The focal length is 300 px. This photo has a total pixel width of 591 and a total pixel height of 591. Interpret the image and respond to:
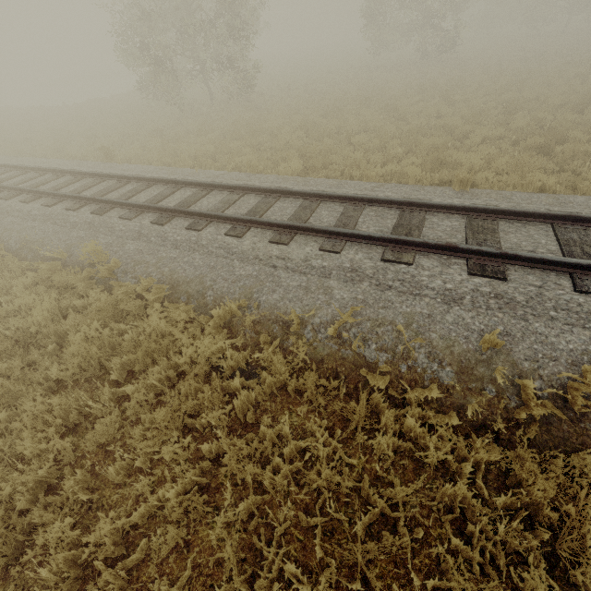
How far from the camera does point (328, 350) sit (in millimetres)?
4445

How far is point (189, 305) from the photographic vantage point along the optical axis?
516 centimetres

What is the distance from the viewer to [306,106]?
16500 millimetres

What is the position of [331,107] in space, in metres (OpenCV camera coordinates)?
(1.89, -9.98, 15.70)

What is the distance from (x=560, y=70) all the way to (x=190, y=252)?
24.4m

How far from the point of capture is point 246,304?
16.5 feet

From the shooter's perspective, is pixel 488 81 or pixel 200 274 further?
pixel 488 81

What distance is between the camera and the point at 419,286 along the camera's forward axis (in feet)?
15.7

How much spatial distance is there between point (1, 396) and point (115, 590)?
3251 mm

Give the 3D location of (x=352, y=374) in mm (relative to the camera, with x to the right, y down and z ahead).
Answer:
(821, 1141, 4270)

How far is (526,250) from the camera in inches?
200

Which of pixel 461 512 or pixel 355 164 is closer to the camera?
pixel 461 512

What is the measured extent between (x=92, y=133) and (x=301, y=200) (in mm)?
16781

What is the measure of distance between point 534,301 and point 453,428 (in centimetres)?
222

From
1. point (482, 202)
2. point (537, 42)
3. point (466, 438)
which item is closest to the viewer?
point (466, 438)

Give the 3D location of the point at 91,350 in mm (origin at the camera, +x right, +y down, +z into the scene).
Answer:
(-3106, 838, 4508)

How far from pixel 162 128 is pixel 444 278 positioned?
1753 cm

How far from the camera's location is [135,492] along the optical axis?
11.3ft

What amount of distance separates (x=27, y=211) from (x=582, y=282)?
12909 mm

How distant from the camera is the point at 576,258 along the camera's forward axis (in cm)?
474

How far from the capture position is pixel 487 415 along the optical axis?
3.65 metres

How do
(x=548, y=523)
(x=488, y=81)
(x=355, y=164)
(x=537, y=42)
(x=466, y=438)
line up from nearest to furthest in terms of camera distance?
(x=548, y=523) < (x=466, y=438) < (x=355, y=164) < (x=488, y=81) < (x=537, y=42)

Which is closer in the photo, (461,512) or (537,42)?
(461,512)
